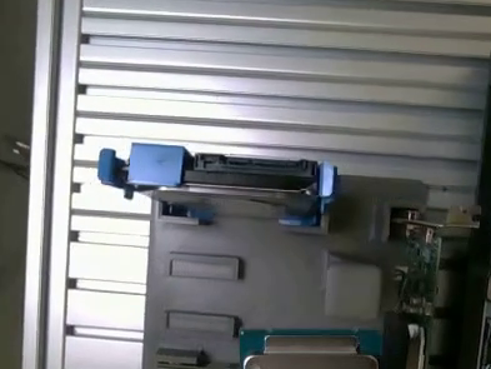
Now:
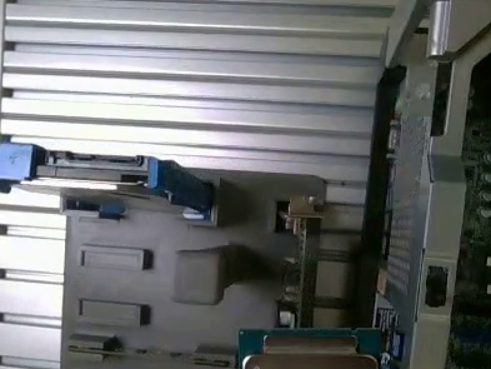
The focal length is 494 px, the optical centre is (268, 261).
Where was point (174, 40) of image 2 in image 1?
[267, 36]
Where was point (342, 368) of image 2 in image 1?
moved
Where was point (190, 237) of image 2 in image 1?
[287, 244]
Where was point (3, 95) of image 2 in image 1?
[78, 92]
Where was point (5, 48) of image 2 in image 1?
[81, 41]
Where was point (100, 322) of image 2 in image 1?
[189, 335]
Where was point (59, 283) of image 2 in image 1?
[140, 294]
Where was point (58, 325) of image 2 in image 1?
[139, 339]
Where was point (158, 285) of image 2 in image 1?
[250, 296]
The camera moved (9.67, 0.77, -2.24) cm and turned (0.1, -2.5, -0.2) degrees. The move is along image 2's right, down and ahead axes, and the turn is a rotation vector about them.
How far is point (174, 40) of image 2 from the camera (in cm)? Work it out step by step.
In image 1: (267, 36)
Lens distortion: small
With the camera's turn undone = (267, 36) rotated by (-0.1, 2.5, 0.2) degrees = (289, 37)
Shift in x = 289 - 174 = 115 px
Pixels from centre = 289 - 268 = 21 px
Depth = (focal length * move right - pixels from centre * move ahead) / shift = (494 * 9.67 - 21 * (-2.24)) / 115 = (4776.98 - (-47.04)) / 115 = 4824.02 / 115 = 41.9 cm
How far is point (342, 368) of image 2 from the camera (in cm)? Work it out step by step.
In image 1: it moved, so can't triangulate
Depth by eye: about 14.2 cm
